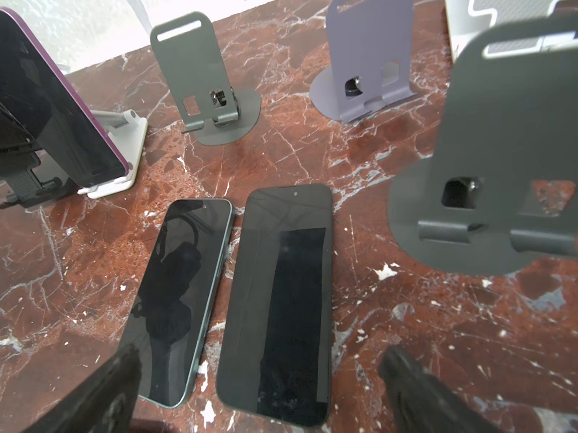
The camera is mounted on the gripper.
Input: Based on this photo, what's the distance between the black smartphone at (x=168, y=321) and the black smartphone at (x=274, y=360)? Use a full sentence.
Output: The black smartphone at (x=168, y=321) and the black smartphone at (x=274, y=360) are 3.4 inches apart.
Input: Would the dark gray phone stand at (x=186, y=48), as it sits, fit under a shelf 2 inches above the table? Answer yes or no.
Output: no
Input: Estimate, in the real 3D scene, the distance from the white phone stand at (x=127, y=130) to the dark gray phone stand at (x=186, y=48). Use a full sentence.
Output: A straight line from the white phone stand at (x=127, y=130) to the dark gray phone stand at (x=186, y=48) would be 6.5 inches long.
